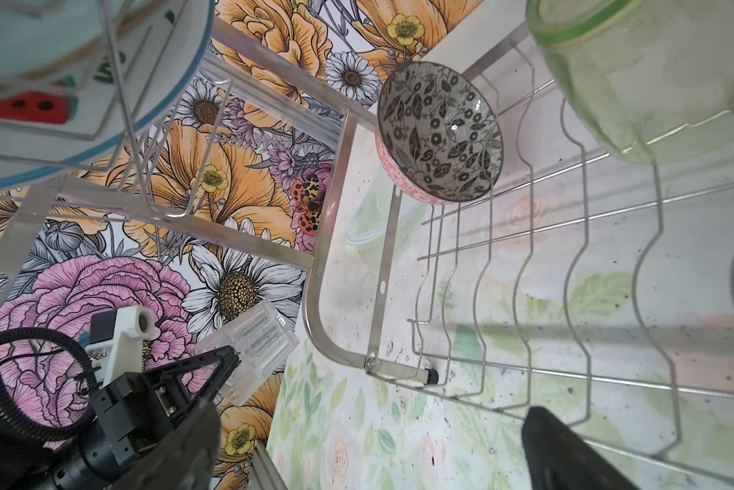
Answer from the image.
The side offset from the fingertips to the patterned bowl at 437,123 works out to 2.6 in to the right.
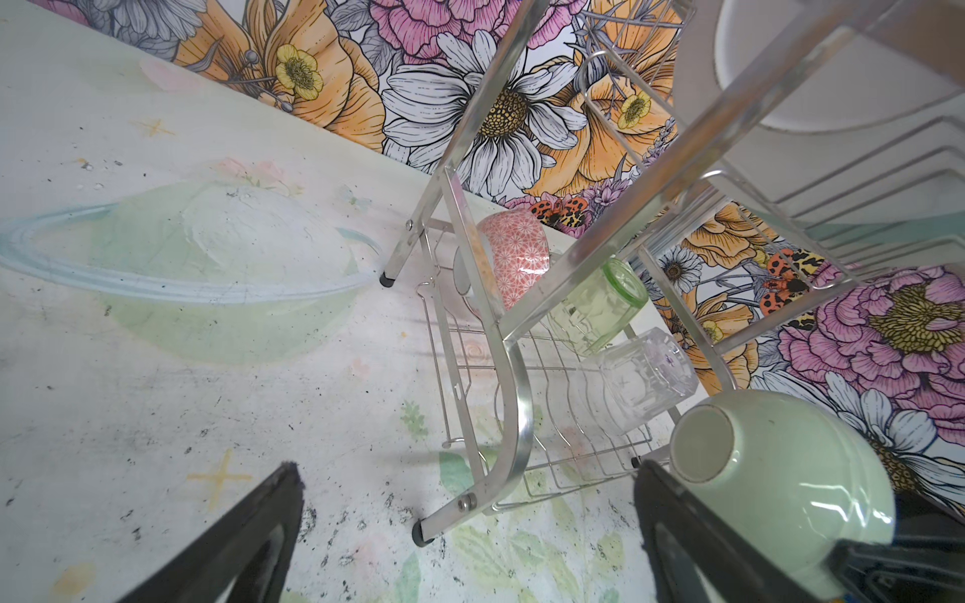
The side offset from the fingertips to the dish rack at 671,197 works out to 3.2 in to the right.
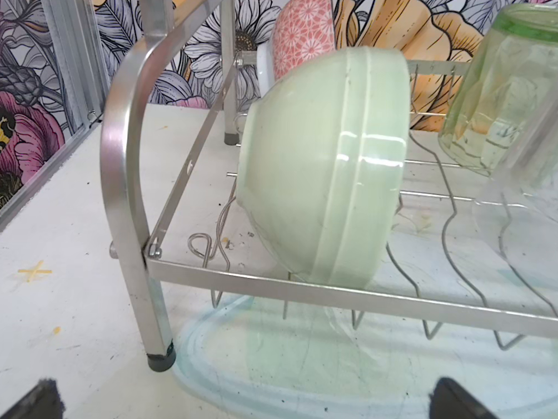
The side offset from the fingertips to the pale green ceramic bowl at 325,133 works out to 1.2 in to the right.
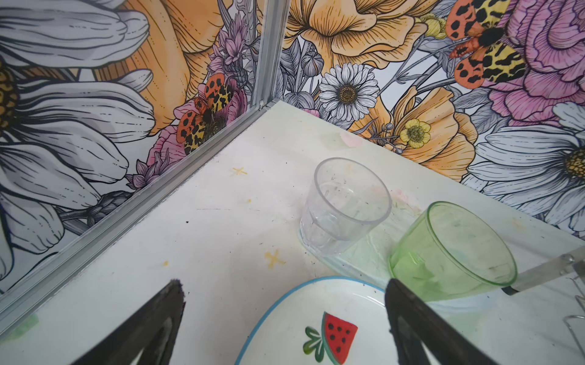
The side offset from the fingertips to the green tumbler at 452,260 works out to 5.8 in to the right.
